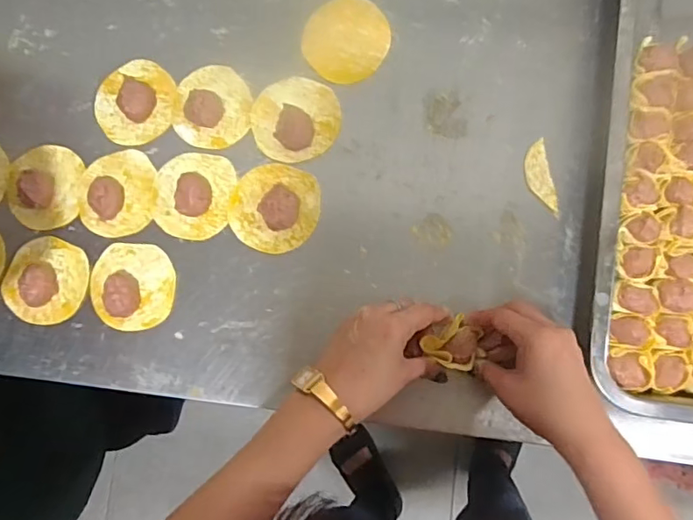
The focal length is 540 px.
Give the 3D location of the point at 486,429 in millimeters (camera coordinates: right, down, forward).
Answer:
(117, 143, 461)

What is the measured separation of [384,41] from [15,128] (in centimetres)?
37.2

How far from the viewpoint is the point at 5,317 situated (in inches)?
19.52

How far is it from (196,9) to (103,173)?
18.7 cm

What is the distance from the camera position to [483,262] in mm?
486

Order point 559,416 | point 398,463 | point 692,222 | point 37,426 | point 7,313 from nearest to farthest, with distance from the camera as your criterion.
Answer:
point 559,416, point 692,222, point 7,313, point 37,426, point 398,463

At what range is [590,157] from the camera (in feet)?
1.612

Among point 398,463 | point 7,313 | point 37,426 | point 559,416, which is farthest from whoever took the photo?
point 398,463

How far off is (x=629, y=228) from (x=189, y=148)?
390 mm

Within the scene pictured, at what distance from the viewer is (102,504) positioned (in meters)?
1.173

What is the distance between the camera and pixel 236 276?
49.3cm

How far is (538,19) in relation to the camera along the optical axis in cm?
52.0

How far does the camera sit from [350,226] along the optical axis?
19.55 inches

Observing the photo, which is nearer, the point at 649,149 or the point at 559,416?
the point at 559,416

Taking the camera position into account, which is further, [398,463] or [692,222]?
[398,463]

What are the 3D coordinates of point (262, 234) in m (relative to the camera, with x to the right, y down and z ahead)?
(-0.078, -0.023, 0.497)

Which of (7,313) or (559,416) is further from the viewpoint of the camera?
(7,313)

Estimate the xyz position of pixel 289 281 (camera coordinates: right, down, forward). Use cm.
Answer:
(-5.2, 1.9, 49.3)

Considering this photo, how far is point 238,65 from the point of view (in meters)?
0.522

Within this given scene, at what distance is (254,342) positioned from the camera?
48.5cm

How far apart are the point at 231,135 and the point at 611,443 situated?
1.303 feet

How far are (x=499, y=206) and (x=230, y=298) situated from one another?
0.254m

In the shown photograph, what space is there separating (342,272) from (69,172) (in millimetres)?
283
